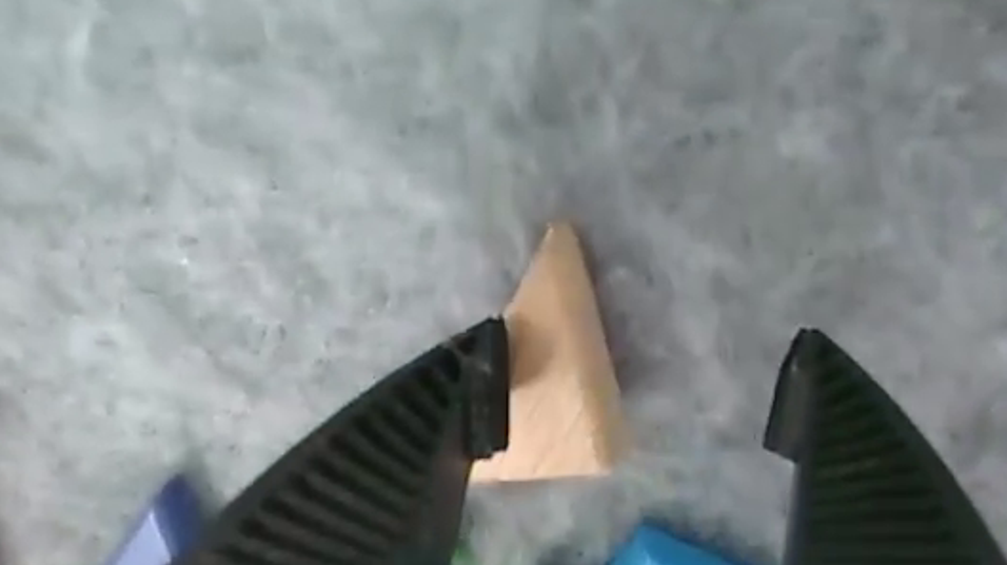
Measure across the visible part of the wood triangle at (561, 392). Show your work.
Actual size ≈ 3.1 cm
Opposite edges: (545, 477), (587, 264)
Size in the image = √((587 − 545)² + (477 − 264)²) = 217 px
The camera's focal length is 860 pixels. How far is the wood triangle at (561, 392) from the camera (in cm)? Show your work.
Depth = focal length × actual size / size in the image = 860 × 3.1 / 217 = 12.3 cm
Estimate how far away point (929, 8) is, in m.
0.106
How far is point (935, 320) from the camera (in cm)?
12.2
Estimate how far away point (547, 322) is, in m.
0.119
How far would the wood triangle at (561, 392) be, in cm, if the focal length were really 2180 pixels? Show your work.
Depth = focal length × actual size / size in the image = 2180 × 3.1 / 217 = 31.1 cm
